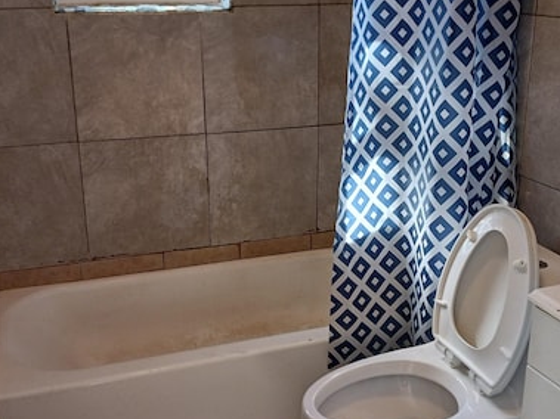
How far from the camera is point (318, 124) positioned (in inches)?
108

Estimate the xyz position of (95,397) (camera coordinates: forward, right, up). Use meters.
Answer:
(2.11, -0.53, -0.54)

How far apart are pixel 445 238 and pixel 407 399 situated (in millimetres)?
480

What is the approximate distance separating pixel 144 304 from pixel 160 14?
1.04 meters

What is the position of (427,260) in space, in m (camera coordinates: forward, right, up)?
(2.21, 0.45, -0.15)

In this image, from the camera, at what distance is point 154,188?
103 inches

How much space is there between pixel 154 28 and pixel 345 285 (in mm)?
1056

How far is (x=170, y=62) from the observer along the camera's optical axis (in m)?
2.49

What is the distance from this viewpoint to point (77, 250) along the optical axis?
2.61 m

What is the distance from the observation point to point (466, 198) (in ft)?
7.03

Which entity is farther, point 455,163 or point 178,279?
point 178,279

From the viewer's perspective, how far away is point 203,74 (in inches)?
99.8

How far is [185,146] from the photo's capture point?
2.60 m

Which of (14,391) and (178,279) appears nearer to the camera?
(14,391)

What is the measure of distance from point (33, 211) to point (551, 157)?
1.70 metres

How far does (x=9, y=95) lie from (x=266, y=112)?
34.2 inches

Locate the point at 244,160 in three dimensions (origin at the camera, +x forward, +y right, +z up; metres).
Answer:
(2.69, -0.13, 0.18)

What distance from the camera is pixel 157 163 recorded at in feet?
8.50

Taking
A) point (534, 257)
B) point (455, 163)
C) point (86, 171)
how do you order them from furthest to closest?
point (86, 171) > point (455, 163) > point (534, 257)

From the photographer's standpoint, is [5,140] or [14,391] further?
[5,140]

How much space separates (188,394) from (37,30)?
124 cm

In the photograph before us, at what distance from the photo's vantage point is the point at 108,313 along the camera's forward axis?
2.65 meters

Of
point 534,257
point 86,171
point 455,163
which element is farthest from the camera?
point 86,171
